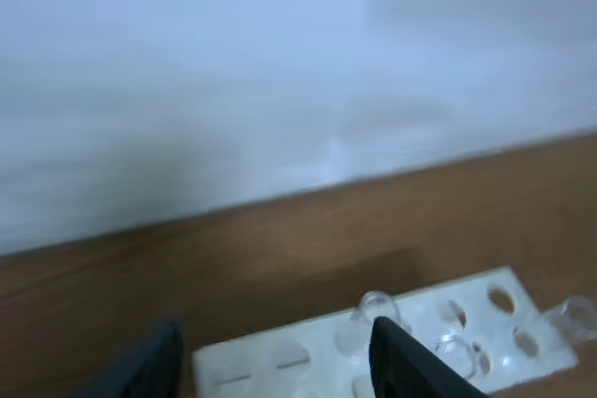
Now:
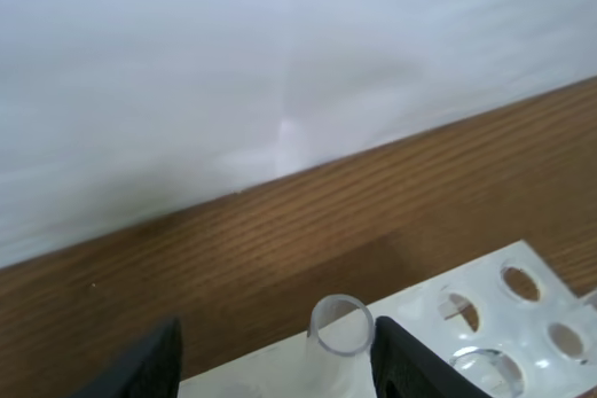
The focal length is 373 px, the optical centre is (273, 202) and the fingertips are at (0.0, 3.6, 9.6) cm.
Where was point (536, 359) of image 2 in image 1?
[502, 355]
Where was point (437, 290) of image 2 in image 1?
[438, 296]
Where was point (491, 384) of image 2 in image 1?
[469, 370]
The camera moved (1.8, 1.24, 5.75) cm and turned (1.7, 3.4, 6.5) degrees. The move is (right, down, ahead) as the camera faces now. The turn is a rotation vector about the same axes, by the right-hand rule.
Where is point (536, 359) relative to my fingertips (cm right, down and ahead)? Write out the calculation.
In image 1: (502, 355)
Lens distortion: small
Corrected for the turn = (502, 355) rotated by (-1.7, -3.4, -6.5) degrees = (491, 337)
Shift in x = 491 - 536 = -45 px
Pixels from centre = 491 - 273 = 218 px
Depth = (focal length · move right - pixels from centre · move ahead) / shift = (373 · 1.8 - 218 · 5.75) / (-45) = (671.4 - 1253.5) / (-45) = -582.1 / (-45) = 12.9 cm
Right of the camera = (x - centre x) · depth / focal length = (536 - 273) · 12.9 / 373 = 9.1 cm
Down from the camera = (y - centre y) · depth / focal length = (359 - 202) · 12.9 / 373 = 5.4 cm
Offset = (right, down, depth) - fingertips = (9.1, 5.4, 12.9) - (0.0, 3.6, 9.6) = (9.1, 1.8, 3.3) cm
Is that point where the fingertips would close? no
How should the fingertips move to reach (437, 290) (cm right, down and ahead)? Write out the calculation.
In image 1: (438, 296)
Lens distortion: small
Corrected for the turn = (438, 296) rotated by (-1.7, -3.4, -6.5) degrees = (423, 288)
Shift in x = 423 - 437 = -14 px
Pixels from centre = 423 - 273 = 150 px
Depth = (focal length · move right - pixels from centre · move ahead) / shift = (373 · 1.8 - 150 · 5.75) / (-14) = (671.4 - 862.5) / (-14) = -191.1 / (-14) = 13.7 cm
Right of the camera = (x - centre x) · depth / focal length = (437 - 273) · 13.7 / 373 = 6.0 cm
Down from the camera = (y - centre y) · depth / focal length = (290 - 202) · 13.7 / 373 = 3.2 cm
Offset = (right, down, depth) - fingertips = (6.0, 3.2, 13.7) - (0.0, 3.6, 9.6) = (6.0, -0.4, 4.1) cm
Is that point where the fingertips would close? no
